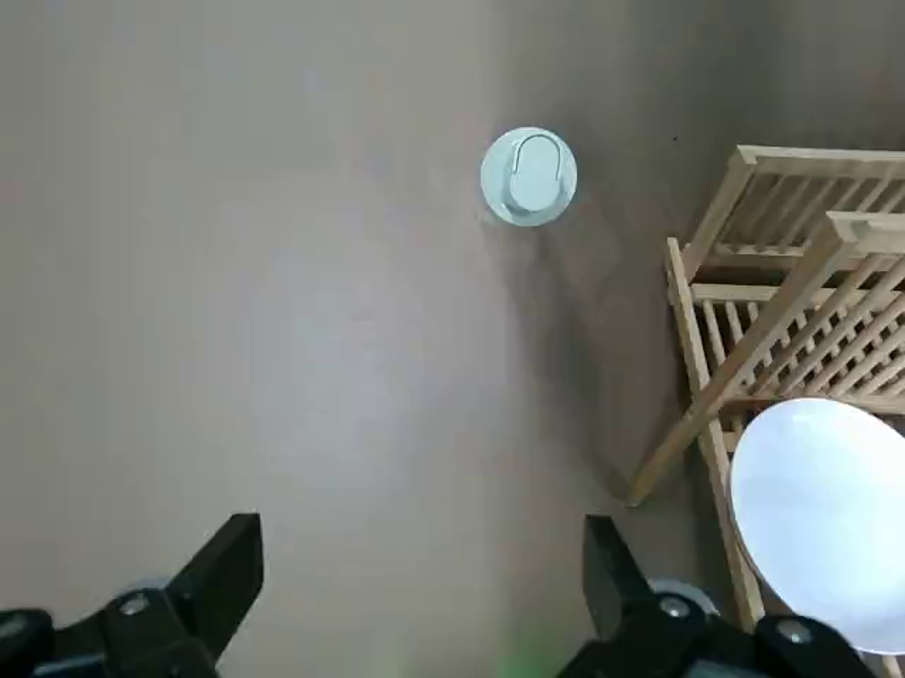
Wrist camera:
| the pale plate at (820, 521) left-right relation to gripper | right |
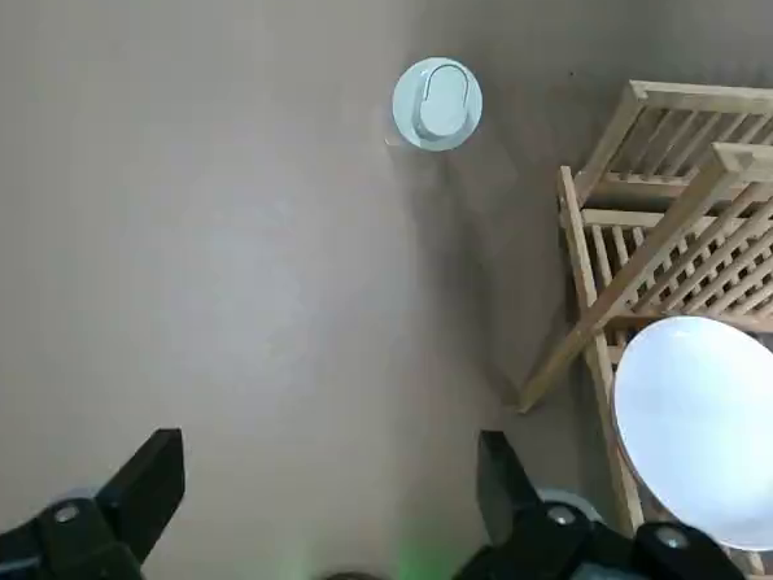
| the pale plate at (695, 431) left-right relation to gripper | right |
